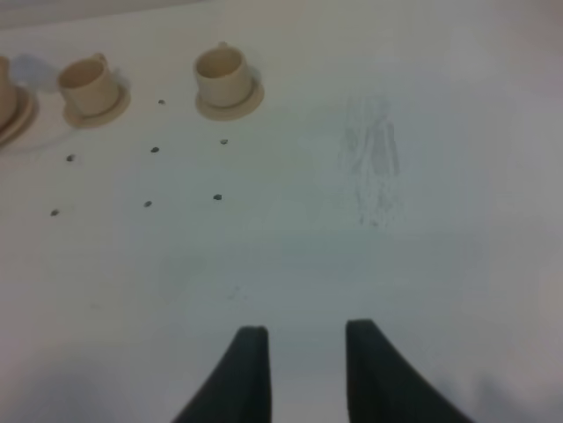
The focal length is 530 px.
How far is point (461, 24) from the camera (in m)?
0.584
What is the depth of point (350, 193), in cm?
45.9
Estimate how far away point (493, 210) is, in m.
0.425
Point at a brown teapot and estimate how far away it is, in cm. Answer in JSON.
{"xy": [9, 97], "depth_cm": 58.0}
